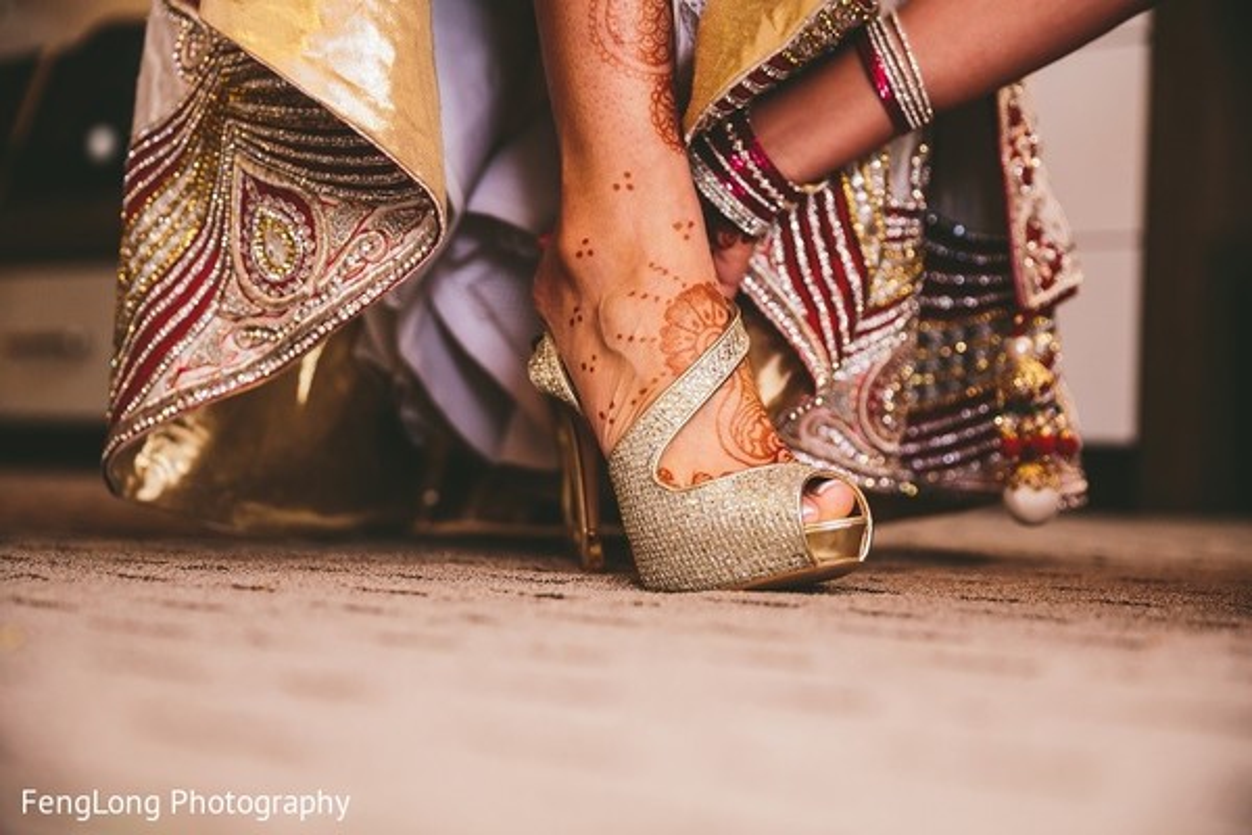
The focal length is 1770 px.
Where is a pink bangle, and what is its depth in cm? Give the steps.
Location: (894, 74)
Opposite edges: (873, 21), (917, 128)
Size in pixels = √((917 − 873)² + (128 − 21)²) = 116 px
Real size ≈ 6.9 cm
Distance = focal length × real size ÷ size in pixels = 1770 × 6.9 ÷ 116 = 105.3 cm
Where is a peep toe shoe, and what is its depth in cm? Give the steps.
Location: (704, 512)
Opposite edges: (528, 370), (841, 575)
Size in pixels = √((841 − 528)² + (575 − 370)²) = 374 px
Real size ≈ 20.4 cm
Distance = focal length × real size ÷ size in pixels = 1770 × 20.4 ÷ 374 = 96.5 cm
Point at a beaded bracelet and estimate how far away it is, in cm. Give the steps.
Location: (741, 176)
Opposite edges: (708, 130), (773, 222)
Size in pixels = √((773 − 708)² + (222 − 130)²) = 113 px
Real size ≈ 6.8 cm
Distance = focal length × real size ÷ size in pixels = 1770 × 6.8 ÷ 113 = 106.5 cm
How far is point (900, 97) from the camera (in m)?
1.066
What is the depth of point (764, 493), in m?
0.951
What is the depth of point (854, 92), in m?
1.071
